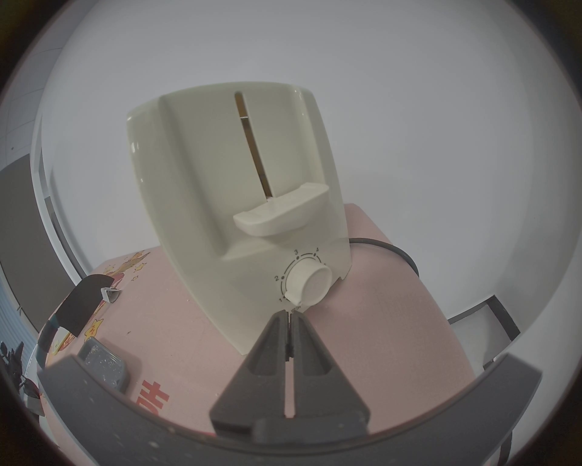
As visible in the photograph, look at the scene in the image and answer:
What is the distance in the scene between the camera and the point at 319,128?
91 millimetres

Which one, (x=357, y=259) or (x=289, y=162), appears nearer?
(x=289, y=162)

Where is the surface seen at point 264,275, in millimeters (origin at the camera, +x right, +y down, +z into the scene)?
(-14, 24, 83)

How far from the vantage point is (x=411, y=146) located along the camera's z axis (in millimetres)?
243

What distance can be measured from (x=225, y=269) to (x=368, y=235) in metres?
0.180

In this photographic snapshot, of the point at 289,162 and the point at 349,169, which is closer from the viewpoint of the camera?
the point at 289,162

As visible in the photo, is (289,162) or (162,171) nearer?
(162,171)

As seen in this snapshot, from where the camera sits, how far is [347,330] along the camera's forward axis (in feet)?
0.314

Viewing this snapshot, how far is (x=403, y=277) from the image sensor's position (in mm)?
119

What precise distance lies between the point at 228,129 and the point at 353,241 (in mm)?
167

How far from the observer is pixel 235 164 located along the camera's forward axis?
0.227 feet

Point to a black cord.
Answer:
(389, 248)

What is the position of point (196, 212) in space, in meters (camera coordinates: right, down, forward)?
(-0.040, -0.008, 0.061)

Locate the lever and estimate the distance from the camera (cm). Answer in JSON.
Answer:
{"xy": [282, 208], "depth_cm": 6.5}

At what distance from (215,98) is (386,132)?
0.312 metres

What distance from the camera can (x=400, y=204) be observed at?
0.985ft

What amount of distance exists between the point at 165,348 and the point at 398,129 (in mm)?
468

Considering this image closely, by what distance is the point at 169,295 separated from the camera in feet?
0.569

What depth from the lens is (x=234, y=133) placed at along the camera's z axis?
0.216ft
